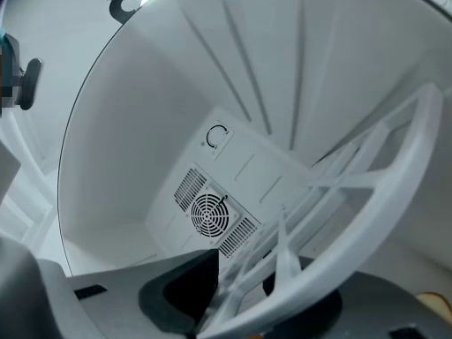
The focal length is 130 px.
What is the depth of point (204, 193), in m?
0.24
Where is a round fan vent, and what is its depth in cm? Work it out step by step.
Pixel: (208, 213)
Opposite edges: (209, 194), (209, 237)
Apparent size = 237 - 194 = 43 px
Actual size ≈ 7.9 cm
Distance from the camera = focal length * actual size / apparent size = 130 * 7.9 / 43 = 23.9 cm
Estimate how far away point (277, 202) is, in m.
0.21
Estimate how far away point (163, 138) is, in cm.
21.0
